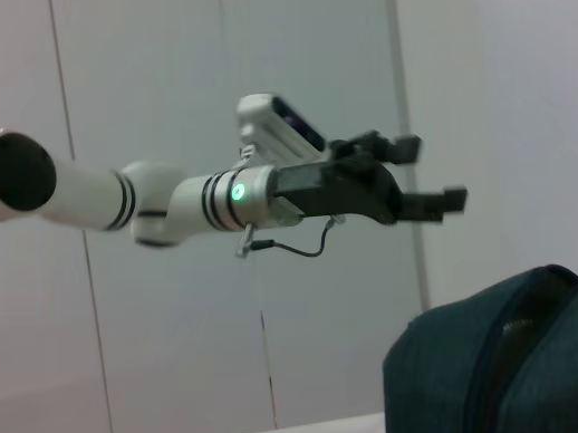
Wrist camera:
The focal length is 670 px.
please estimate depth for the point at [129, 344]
1.56 m
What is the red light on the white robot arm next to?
The light is green, not red; it's beside black bands
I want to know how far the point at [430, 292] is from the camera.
1.53 m
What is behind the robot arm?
A pale panelled wall
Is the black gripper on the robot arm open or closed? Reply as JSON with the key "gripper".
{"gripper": "open"}
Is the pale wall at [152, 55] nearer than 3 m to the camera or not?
yep
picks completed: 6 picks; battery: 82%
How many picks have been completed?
6 picks
